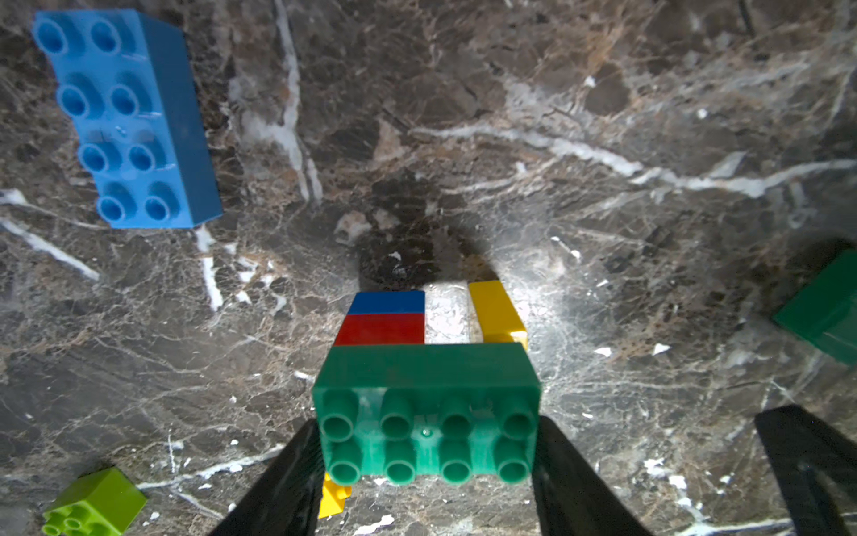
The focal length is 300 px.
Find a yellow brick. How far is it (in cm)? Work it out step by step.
Position in the image: (493, 306)
Edge pixels: (478, 323), (517, 311)
Apparent span = sqrt((517 - 478)^2 + (323 - 311)^2) = 41 px
Actual span: about 1.6 cm
Depth = focal length * actual span / apparent span = 300 * 1.6 / 41 = 11.7 cm
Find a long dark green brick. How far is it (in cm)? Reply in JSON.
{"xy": [426, 371], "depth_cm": 8.6}
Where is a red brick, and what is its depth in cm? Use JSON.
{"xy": [380, 328], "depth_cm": 10.9}
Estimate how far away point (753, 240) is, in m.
0.133
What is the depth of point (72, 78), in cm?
9.4
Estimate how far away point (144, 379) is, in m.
0.161
